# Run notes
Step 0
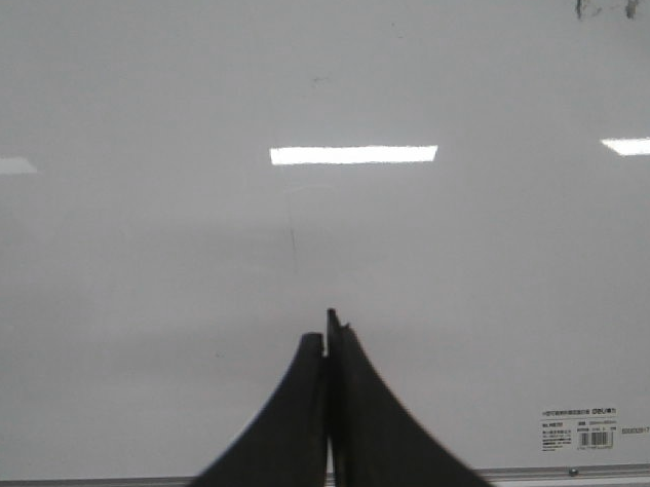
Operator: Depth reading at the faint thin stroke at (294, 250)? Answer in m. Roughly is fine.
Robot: Approximately 0.31 meters.
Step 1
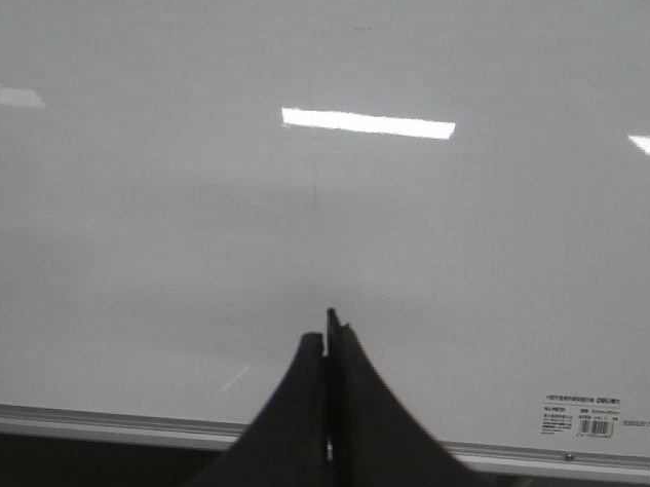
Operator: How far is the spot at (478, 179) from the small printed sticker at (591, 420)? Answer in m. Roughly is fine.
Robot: Approximately 0.17 meters.
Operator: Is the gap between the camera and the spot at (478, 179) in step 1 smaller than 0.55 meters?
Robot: Yes.
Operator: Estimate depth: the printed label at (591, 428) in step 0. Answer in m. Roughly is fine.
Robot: Approximately 0.33 meters.
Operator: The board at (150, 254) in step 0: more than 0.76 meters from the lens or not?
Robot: No.
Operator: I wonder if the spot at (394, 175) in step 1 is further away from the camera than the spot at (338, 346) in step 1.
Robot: Yes.
